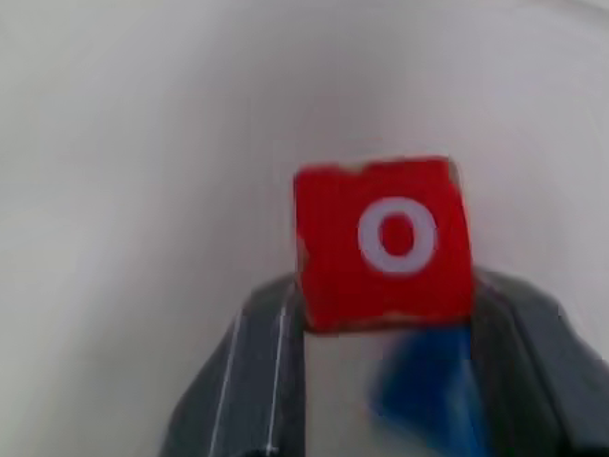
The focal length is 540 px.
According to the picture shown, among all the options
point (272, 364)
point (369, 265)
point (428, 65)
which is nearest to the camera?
point (272, 364)

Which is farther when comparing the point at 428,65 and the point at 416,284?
the point at 428,65

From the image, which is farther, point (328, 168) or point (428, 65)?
point (428, 65)

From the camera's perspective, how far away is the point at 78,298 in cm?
11.4

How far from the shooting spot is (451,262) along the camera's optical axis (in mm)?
90

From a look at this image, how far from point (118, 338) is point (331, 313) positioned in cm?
4.7

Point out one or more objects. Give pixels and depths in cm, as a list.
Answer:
- blue block (434,394): 9.9 cm

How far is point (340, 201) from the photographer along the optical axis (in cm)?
9.5

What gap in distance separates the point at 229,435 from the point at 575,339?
0.045 meters

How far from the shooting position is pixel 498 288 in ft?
0.276

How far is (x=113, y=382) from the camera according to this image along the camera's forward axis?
4.17 inches

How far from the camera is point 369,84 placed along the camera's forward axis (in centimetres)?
12.5

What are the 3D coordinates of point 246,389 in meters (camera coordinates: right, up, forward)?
(-0.007, -0.020, 0.066)

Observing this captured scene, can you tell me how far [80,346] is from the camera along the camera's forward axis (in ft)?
0.360

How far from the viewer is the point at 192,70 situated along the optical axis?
0.421ft

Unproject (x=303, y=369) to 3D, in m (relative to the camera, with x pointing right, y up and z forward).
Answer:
(0.000, -0.021, 0.082)

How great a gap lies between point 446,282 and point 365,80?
57 mm
